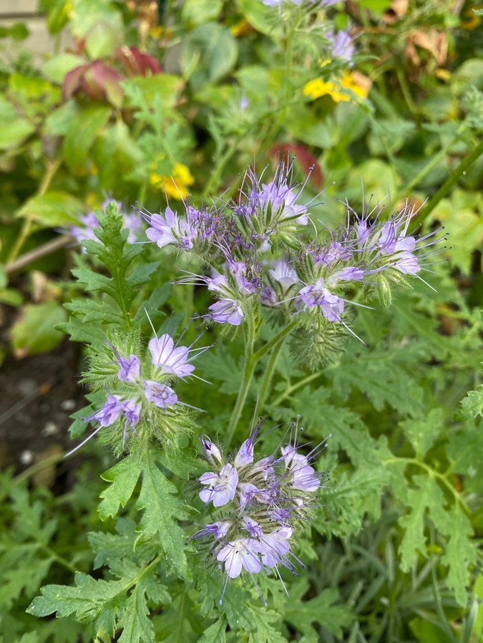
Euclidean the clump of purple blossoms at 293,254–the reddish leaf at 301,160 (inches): 7.8
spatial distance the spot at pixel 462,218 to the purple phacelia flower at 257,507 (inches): 11.9
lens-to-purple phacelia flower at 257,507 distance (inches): 10.2
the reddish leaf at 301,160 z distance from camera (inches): 17.8
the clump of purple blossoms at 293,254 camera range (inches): 10.4
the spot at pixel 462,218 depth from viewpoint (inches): 20.1
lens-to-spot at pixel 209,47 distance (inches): 20.5
